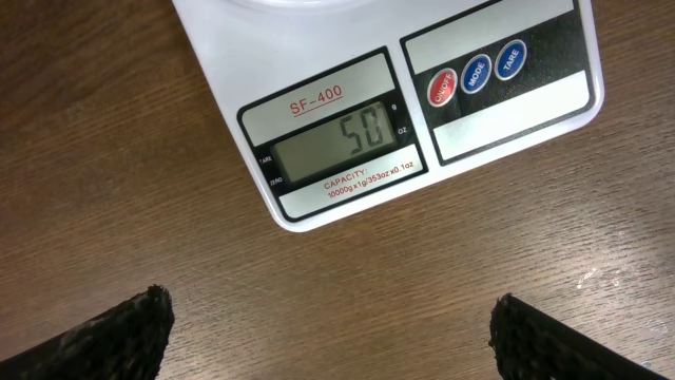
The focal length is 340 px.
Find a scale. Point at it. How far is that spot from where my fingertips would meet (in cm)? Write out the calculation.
Where the fingertips would meet: pixel (334, 312), depth ≈ 9.5 cm
Scale: pixel (328, 53), depth ≈ 13.9 cm
Ahead = object depth - fingertip depth = 13.9 - 9.5 = 4.4 cm
Right of the fingertips ≈ -0.3 cm
Down from the fingertips ≈ -9.0 cm
Total distance = sqrt(ahead^2 + right^2 + down^2) = sqrt(4.4^2 + (-0.3)^2 + (-9.0)^2) = 10.0 cm
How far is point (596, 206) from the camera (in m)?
0.167
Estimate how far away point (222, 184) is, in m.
0.174
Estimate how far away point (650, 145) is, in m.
0.160
